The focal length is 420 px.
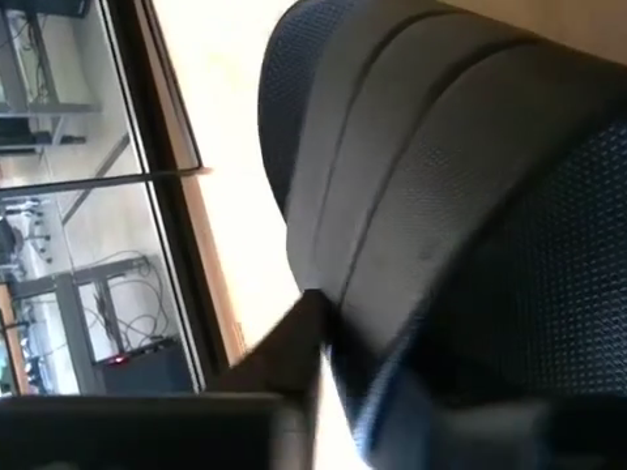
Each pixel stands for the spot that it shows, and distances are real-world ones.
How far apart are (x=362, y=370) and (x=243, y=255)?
17.1 centimetres

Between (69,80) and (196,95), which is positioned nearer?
(196,95)

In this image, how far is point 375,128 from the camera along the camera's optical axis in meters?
0.09

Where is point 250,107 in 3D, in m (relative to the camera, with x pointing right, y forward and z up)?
(-0.032, 0.215, 0.065)

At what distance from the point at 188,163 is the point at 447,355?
234 millimetres

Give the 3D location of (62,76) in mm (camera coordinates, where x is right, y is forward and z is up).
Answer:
(-1642, 2722, 1036)

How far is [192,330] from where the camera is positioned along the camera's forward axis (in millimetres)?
278

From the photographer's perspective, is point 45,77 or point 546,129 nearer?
point 546,129

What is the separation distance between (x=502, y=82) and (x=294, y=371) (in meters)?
0.06

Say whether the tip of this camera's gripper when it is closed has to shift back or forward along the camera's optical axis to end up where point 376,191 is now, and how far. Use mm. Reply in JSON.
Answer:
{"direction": "back", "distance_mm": 20}

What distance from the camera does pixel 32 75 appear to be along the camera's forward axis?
2.60 metres

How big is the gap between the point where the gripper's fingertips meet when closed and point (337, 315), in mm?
14

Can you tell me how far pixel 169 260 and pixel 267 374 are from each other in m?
0.24

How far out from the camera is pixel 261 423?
34 mm

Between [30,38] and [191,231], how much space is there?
3.11 meters

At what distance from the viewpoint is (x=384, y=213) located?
0.09 m

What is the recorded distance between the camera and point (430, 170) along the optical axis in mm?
79

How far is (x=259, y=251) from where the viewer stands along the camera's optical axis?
0.765 ft

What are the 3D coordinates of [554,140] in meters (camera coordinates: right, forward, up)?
(0.037, 0.065, 0.015)

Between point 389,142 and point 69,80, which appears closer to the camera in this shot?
point 389,142

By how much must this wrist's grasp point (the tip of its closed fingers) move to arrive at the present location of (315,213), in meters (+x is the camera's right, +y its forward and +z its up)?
(-0.008, 0.002, 0.026)

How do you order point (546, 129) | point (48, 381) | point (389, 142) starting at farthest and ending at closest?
point (48, 381)
point (389, 142)
point (546, 129)

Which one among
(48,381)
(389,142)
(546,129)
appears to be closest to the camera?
(546,129)

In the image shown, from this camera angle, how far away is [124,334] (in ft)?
8.56

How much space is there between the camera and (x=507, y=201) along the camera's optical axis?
6.8 centimetres

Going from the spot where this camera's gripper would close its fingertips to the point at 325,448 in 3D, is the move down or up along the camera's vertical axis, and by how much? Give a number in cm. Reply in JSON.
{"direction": "down", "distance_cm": 9.2}

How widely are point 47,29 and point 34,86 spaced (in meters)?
0.40
